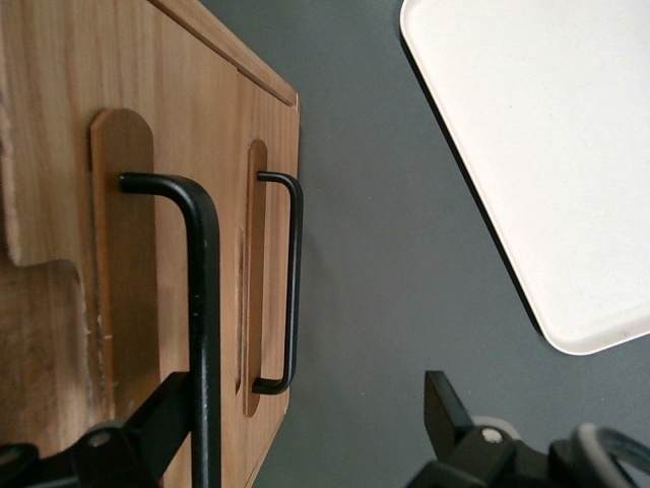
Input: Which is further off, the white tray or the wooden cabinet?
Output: white tray
